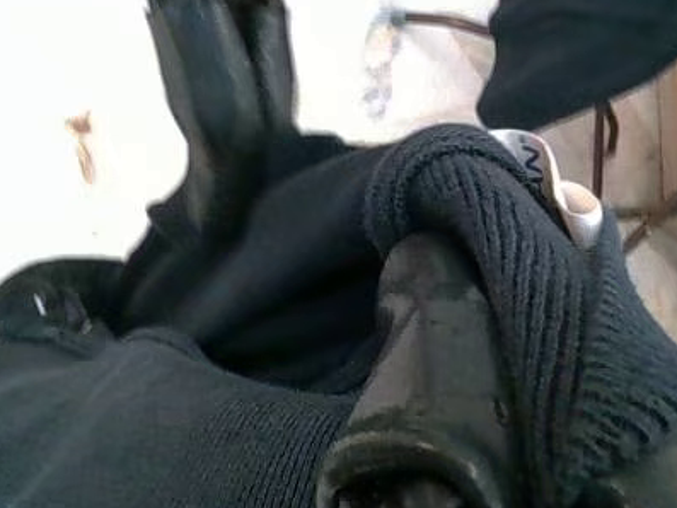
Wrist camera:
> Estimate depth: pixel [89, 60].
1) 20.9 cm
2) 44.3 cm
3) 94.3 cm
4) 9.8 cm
3
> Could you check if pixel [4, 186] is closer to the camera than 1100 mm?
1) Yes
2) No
1
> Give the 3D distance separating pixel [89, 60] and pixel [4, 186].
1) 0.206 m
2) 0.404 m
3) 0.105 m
1
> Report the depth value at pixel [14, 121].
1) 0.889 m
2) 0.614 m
1
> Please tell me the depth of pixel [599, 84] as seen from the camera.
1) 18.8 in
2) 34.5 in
1
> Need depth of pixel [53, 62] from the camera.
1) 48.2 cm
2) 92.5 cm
2
